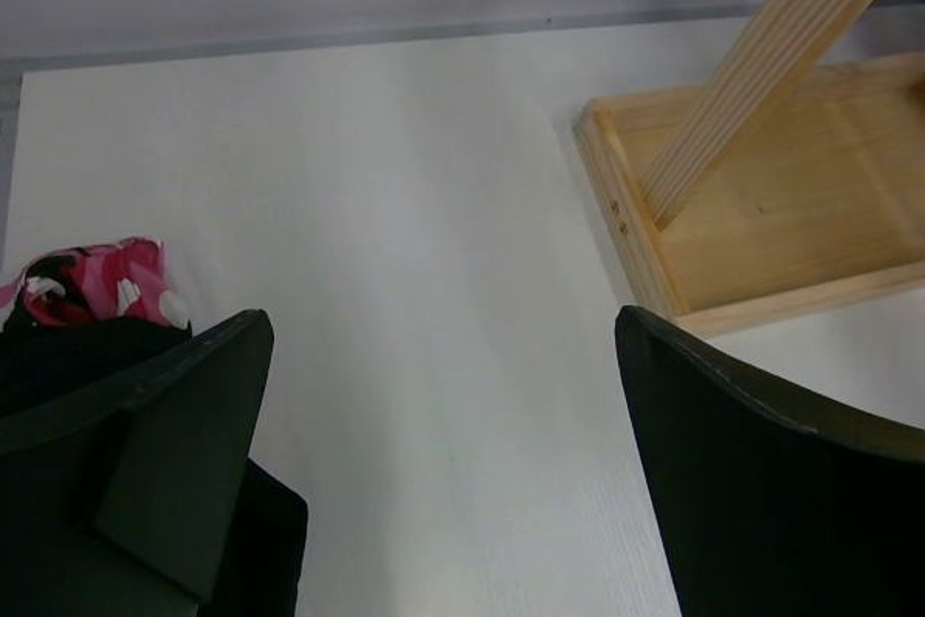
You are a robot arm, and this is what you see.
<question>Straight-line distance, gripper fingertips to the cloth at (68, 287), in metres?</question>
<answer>Approx. 0.315 m.</answer>
